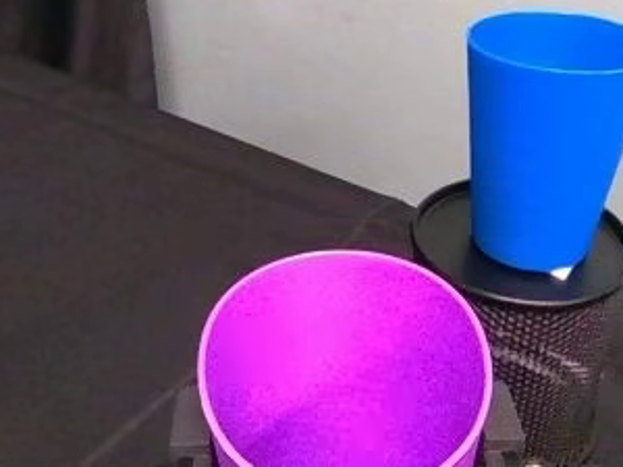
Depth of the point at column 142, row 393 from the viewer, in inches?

approximately 15.0 in

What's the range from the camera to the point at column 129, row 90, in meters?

approximately 0.970 m

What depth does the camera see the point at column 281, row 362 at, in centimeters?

approximately 17.6 cm

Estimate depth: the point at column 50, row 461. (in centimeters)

approximately 34.9 cm

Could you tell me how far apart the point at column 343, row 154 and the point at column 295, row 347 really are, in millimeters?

approximately 738 mm

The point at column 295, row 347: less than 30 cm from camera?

yes

